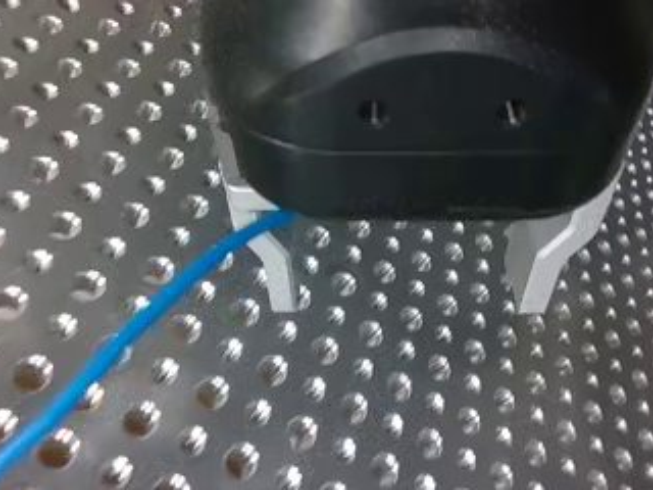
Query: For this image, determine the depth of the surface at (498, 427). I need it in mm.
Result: 212 millimetres.
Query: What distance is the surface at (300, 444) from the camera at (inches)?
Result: 6.9 inches.
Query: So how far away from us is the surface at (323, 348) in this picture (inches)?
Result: 7.8 inches.
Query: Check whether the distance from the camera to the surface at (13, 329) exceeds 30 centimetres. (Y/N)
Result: N.
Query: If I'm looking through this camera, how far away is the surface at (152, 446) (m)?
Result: 0.158 metres.
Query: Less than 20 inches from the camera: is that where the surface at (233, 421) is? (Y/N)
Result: Y.
